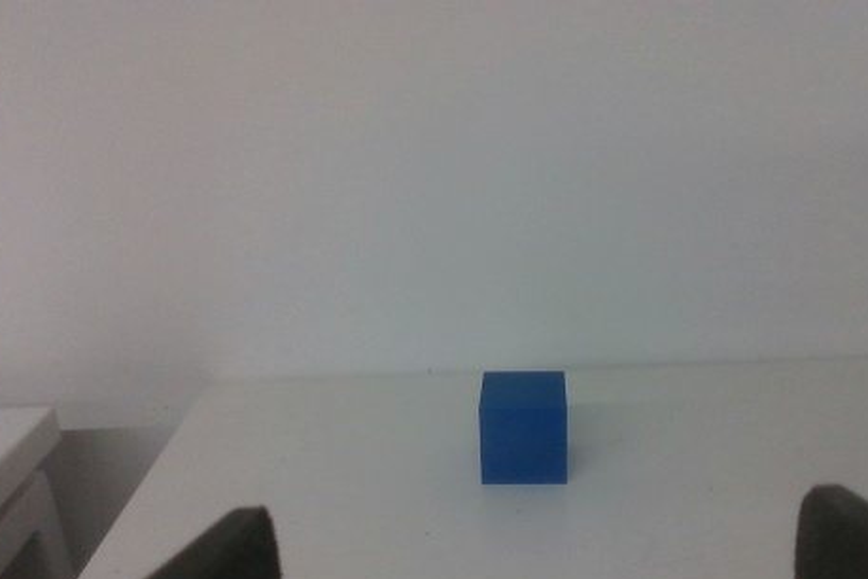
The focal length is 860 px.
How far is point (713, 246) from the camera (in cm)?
61.3
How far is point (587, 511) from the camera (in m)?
0.480
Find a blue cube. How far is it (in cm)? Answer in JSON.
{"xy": [524, 426], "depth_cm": 48.7}
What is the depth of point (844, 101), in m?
0.576
